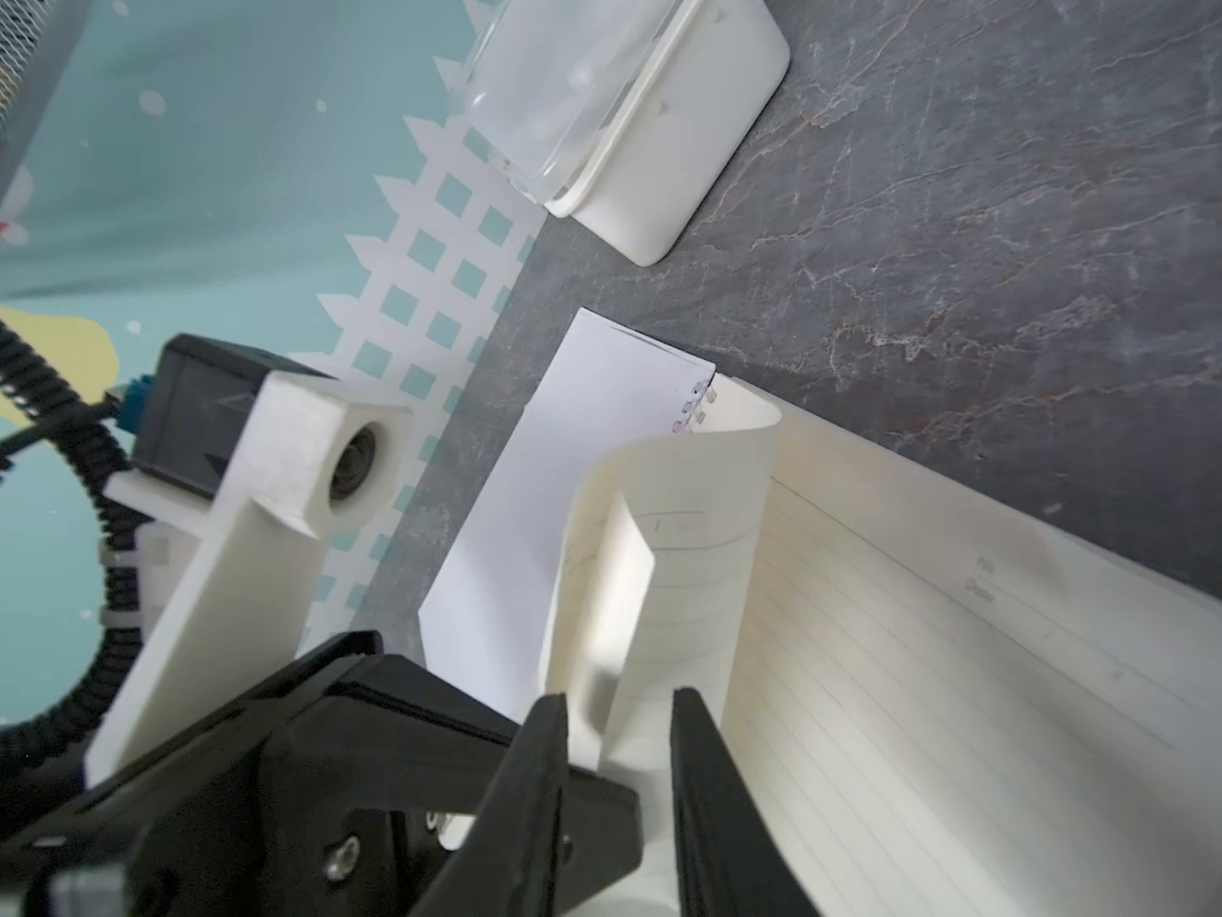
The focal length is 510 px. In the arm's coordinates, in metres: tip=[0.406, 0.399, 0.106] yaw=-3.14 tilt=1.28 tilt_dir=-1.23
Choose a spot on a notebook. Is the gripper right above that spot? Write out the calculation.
Notebook: at (1013, 730)
Where the gripper would land: (858, 786)
Gap right in the image ≈ 0.041 m
Gap up in the image ≈ 0.007 m
Image right, in the arm's axes = (cos(yaw), sin(yaw)) = (cos(-3.14), sin(-3.14)) = (-1.000, -0.002)
Image up, in the arm's axes = (-sin(yaw), cos(yaw)) = (0.002, -1.000)
Move = gap right * image right + gap up * image up = 0.041 * (-1.000, -0.002) + 0.007 * (0.002, -1.000) = (-0.041, -0.007) m
New position = tip + move = (0.406, 0.399) + (-0.041, -0.007) = (0.365, 0.392) m
Distance to move = sqrt((-0.041)^2 + (-0.007)^2) = 0.042 m
Lined up (within 0.02 m)? 0.042 >= 0.02, so no
